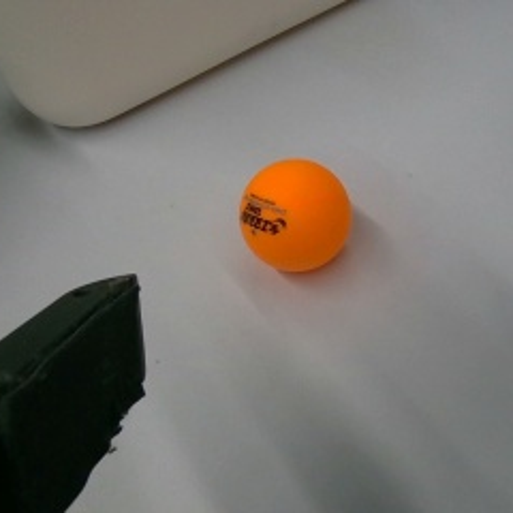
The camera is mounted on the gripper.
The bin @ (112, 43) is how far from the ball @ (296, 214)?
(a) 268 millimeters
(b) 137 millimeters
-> (b)
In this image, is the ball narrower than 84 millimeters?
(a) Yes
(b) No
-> (a)
